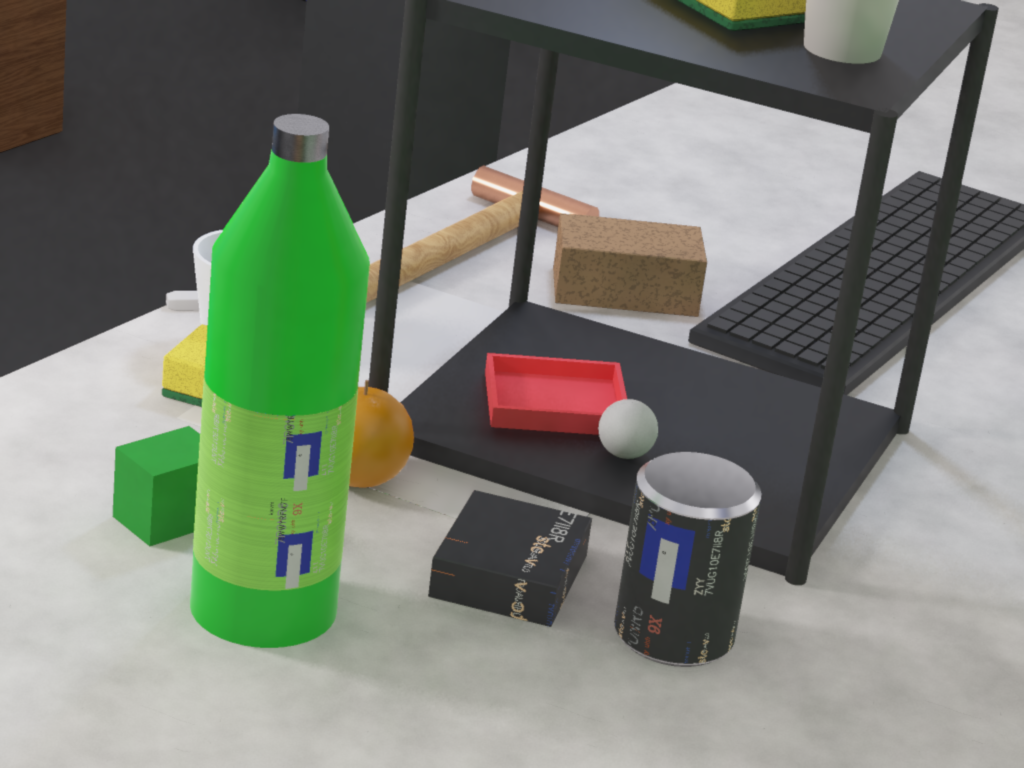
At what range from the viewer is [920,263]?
79.27 inches

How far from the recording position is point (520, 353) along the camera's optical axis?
1792mm

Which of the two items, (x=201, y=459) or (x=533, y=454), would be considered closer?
(x=201, y=459)

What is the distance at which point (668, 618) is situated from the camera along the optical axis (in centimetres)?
146.3

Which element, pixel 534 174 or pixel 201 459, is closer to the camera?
pixel 201 459

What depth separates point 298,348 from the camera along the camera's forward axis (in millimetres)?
1361

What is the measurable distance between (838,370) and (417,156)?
192.3 centimetres

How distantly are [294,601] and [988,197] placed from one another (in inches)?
37.09

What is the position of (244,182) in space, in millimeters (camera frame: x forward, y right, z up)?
(3756, -405, 305)

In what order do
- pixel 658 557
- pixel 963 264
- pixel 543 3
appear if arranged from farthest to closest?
1. pixel 963 264
2. pixel 543 3
3. pixel 658 557

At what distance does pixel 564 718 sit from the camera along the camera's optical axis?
1.421 meters

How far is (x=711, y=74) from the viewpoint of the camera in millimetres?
1474

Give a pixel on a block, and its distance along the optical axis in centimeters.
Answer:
(157, 485), 151.6 centimeters

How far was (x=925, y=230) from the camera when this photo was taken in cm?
207.5

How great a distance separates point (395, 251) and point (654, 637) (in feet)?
1.035

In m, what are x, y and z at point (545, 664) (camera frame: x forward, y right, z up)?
(1.468, 0.020, -0.166)

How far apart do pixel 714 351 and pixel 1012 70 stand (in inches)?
31.45

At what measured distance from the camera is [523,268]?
1.854m

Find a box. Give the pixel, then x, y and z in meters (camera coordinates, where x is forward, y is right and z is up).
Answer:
(510, 558), at (1.513, -0.001, -0.106)
